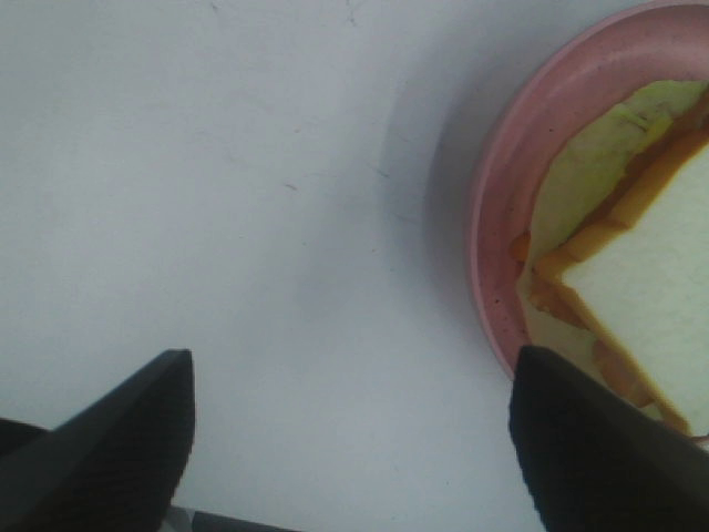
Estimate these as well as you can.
How far back from the lens is the sandwich at (654, 278)? (in cm) Round it. Format: JSON
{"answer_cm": 24}
How much left-right adjustment before the fingers are lined up with the sandwich at (654, 278)? (in cm) Round it. Format: JSON Count right as positive.
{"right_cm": 13}
how much further forward from the gripper tips to the round pink plate at (499, 200)
(in cm) Round it. Format: JSON
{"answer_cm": 16}
left or right of the gripper, the round pink plate at (499, 200)? Format: JSON
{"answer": "right"}
